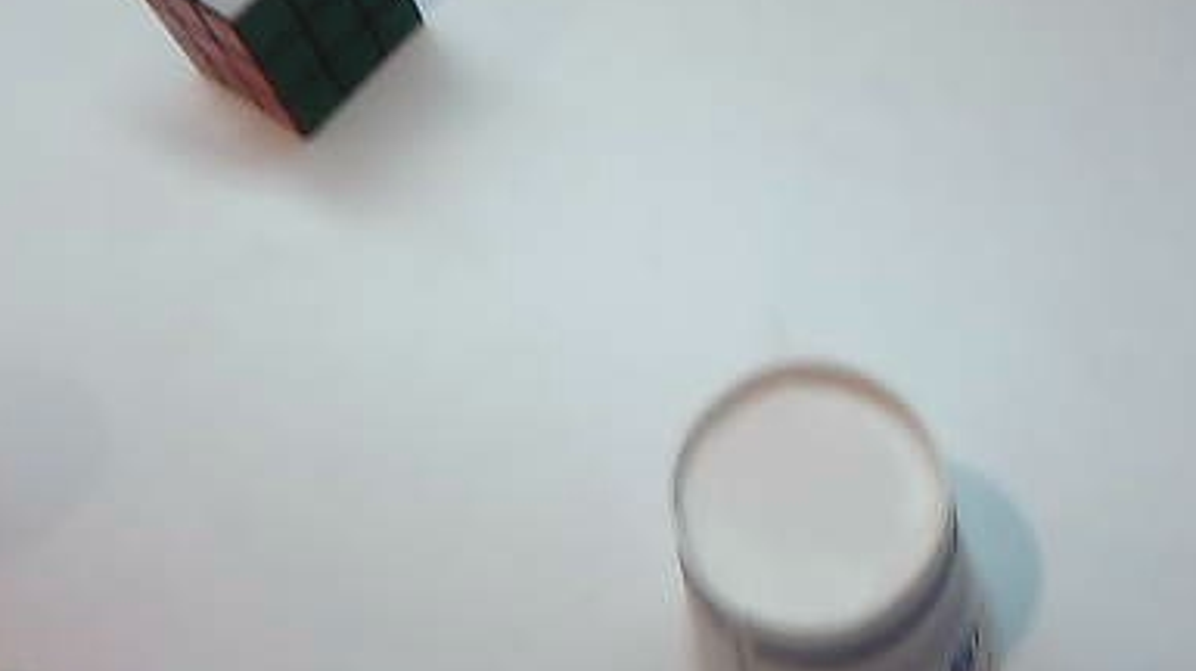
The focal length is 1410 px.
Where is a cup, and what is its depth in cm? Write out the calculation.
Location: (837, 607)
Edge pixels: (692, 610), (959, 529)
Size in the image = √((959 − 692)² + (610 − 529)²) = 279 px
True size ≈ 5.5 cm
Depth = focal length × true size / size in the image = 1410 × 5.5 / 279 = 27.8 cm
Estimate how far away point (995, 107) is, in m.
0.429
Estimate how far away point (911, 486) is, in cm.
27.8
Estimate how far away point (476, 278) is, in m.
0.428
